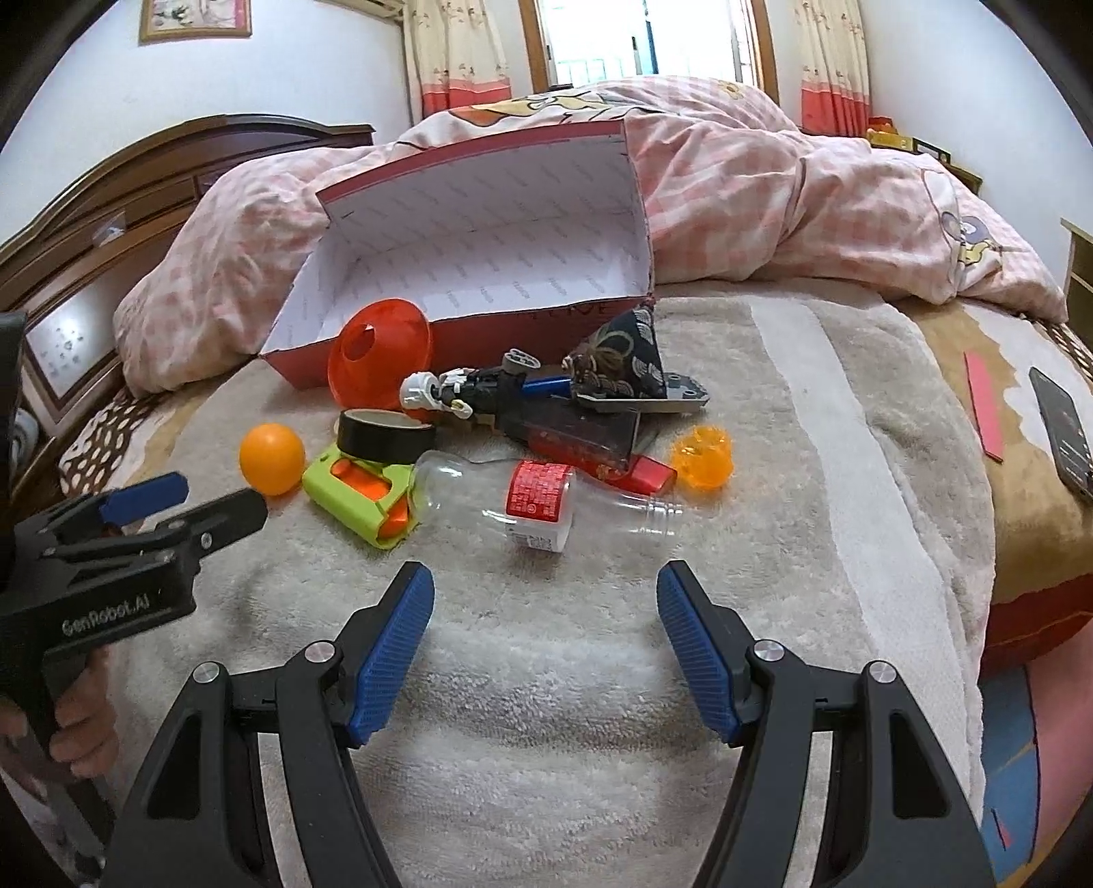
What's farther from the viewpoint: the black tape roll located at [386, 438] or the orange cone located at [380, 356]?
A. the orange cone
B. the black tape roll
A

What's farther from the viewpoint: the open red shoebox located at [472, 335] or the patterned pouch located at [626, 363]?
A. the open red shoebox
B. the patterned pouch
A

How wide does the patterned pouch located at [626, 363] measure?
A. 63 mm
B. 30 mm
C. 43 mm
C

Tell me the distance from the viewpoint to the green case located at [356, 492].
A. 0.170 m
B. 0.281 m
A

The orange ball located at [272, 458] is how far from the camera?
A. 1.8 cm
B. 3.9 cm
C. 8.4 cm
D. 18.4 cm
D

